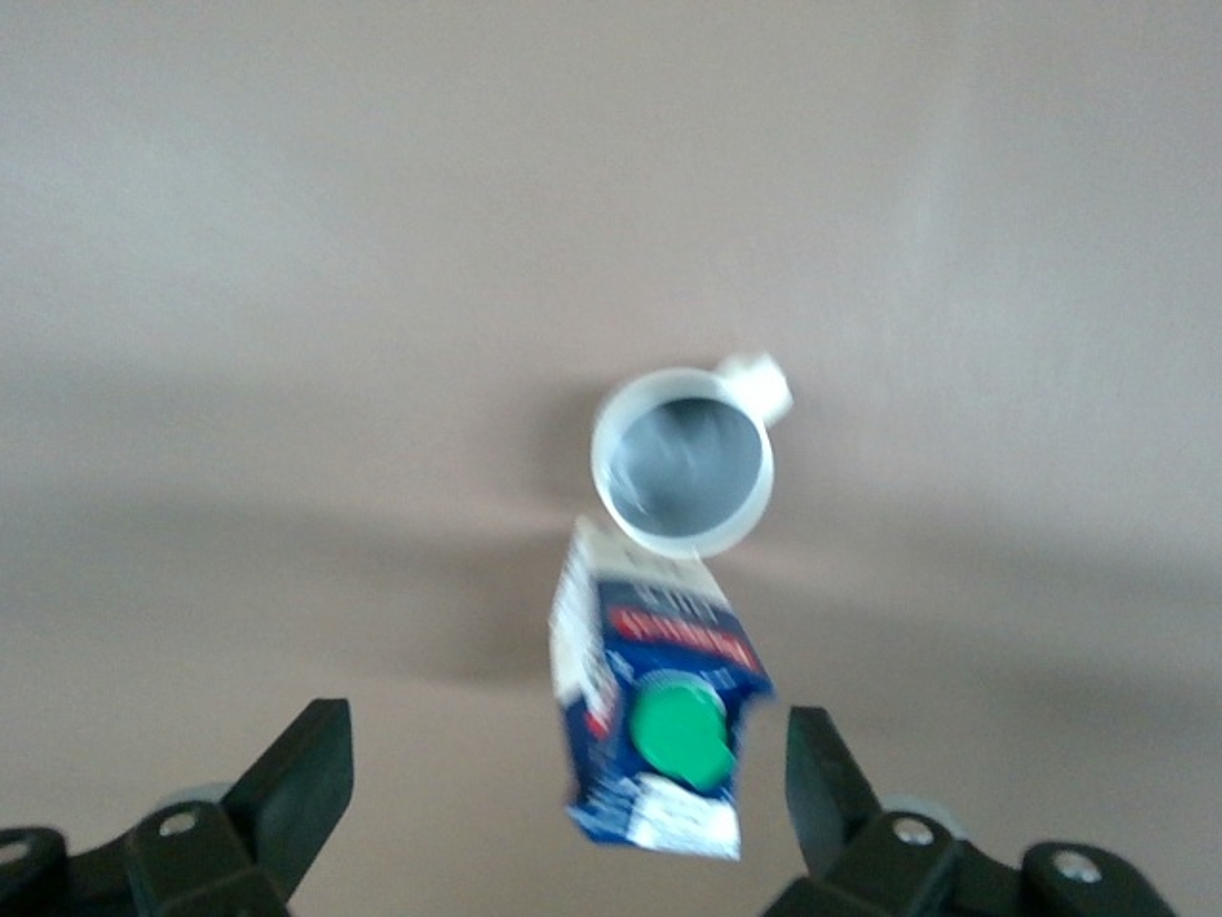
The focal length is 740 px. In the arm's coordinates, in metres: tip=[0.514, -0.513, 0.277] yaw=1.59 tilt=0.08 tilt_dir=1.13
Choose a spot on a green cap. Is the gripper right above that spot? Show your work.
Green cap: at (676, 725)
Where the gripper would land: (565, 515)
Error right in the picture ≈ 0.035 m
Error up in the picture ≈ -0.036 m
Picture right, in the arm's axes = (cos(yaw), sin(yaw)) = (cos(1.59), sin(1.59)) = (-0.019, 1.000)
Picture up, in the arm's axes = (-sin(yaw), cos(yaw)) = (-1.000, -0.019)
Move = error right × picture right + error up × picture up = 0.035 × (-0.019, 1.000) + (-0.036) × (-1.000, -0.019) = (0.035, 0.036) m
Goal = tip + move = (0.514, -0.513) + (0.035, 0.036) = (0.549, -0.477) m
Distance to move = √(0.035² + 0.036²) = 0.050 m
Lined up (within 0.02 m)? 0.050 ≥ 0.02, so no
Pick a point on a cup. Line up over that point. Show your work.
Cup: at (680, 449)
Where the gripper would land: (565, 515)
Error right in the picture ≈ 0.068 m
Error up in the picture ≈ 0.038 m
Picture right, in the arm's axes = (cos(yaw), sin(yaw)) = (cos(1.59), sin(1.59)) = (-0.019, 1.000)
Picture up, in the arm's axes = (-sin(yaw), cos(yaw)) = (-1.000, -0.019)
Move = error right × picture right + error up × picture up = 0.068 × (-0.019, 1.000) + 0.038 × (-1.000, -0.019) = (-0.039, 0.067) m
Goal = tip + move = (0.514, -0.513) + (-0.039, 0.067) = (0.475, -0.446) m
Distance to move = √((-0.039)² + 0.067²) = 0.078 m
Lined up before the move (within 0.02 m)? 0.078 ≥ 0.02, so no
